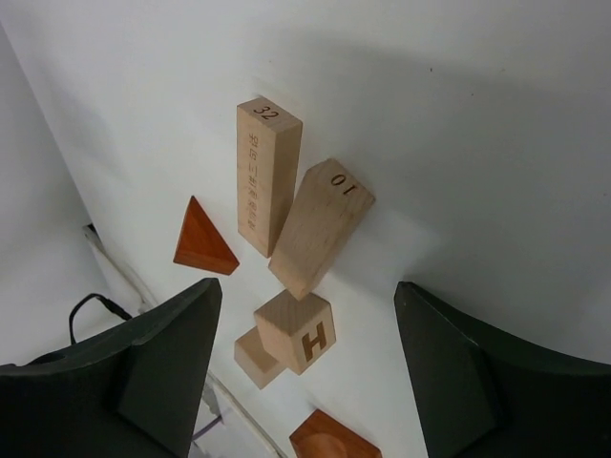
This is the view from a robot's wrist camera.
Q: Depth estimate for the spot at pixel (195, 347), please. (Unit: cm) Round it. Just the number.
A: 12
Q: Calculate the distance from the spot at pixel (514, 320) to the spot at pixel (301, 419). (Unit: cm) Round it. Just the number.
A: 24
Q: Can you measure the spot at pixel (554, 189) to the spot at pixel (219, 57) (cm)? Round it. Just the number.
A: 14
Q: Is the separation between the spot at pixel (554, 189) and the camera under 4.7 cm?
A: no
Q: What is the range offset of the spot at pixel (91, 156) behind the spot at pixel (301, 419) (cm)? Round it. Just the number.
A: 11
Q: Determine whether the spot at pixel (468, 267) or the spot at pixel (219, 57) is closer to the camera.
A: spot at pixel (468, 267)
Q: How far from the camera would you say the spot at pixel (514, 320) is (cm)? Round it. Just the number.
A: 12
